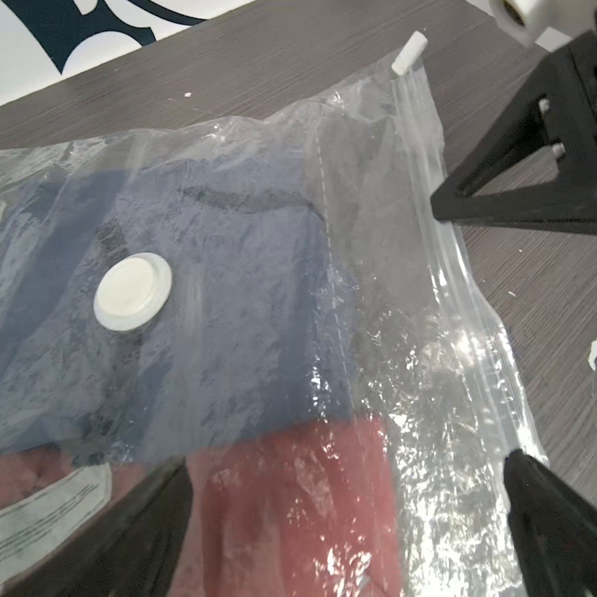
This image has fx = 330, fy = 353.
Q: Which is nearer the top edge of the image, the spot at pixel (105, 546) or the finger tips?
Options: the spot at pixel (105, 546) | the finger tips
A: the finger tips
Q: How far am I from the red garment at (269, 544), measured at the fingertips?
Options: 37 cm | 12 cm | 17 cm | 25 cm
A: 12 cm
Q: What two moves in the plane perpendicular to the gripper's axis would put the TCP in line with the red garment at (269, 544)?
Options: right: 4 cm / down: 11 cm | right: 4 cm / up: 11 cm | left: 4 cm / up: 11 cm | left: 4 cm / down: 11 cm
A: left: 4 cm / down: 11 cm
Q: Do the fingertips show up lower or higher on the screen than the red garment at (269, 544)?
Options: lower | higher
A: higher
